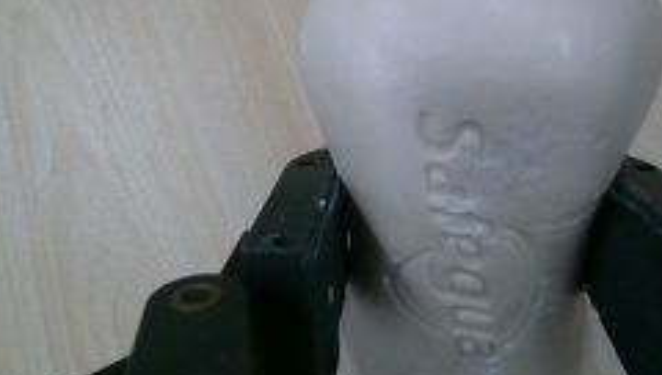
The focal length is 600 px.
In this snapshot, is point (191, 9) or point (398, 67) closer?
point (398, 67)

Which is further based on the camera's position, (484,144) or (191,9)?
(191,9)

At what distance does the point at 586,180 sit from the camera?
0.079m

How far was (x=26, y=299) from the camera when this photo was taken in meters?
0.183

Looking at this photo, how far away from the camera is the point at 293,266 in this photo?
0.073 meters

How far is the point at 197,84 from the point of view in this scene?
186 mm

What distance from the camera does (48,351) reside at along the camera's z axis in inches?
7.09

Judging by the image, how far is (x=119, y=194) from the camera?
0.603 feet

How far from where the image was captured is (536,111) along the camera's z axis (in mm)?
73

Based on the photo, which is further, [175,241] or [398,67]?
[175,241]

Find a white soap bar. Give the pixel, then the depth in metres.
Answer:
(484, 177), 0.078 metres

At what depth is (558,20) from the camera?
0.070 meters

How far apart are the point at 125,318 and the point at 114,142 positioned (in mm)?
51

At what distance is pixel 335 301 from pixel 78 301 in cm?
11.9

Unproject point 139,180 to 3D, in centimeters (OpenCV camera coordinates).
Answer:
(-5.5, -0.2, 18.4)

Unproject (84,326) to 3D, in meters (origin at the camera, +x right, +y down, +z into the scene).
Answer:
(-0.068, 0.039, 0.180)

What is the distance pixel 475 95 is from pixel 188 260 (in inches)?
4.91
